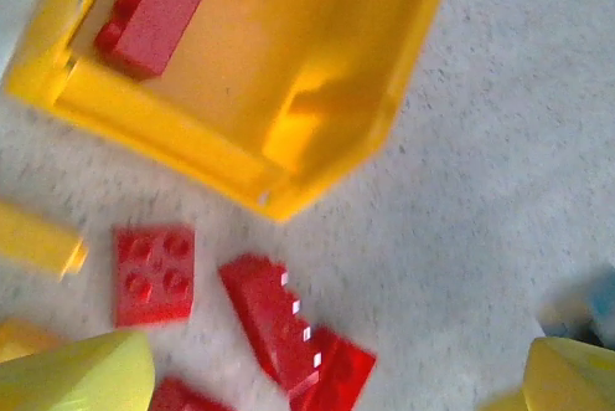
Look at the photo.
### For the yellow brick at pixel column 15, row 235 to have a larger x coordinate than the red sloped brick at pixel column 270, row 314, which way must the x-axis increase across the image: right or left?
left

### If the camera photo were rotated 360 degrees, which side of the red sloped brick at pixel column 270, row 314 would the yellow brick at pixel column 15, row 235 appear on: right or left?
left

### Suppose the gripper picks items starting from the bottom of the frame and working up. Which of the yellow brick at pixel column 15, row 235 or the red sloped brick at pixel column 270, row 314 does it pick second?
the yellow brick

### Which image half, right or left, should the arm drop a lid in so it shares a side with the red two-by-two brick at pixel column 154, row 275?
left

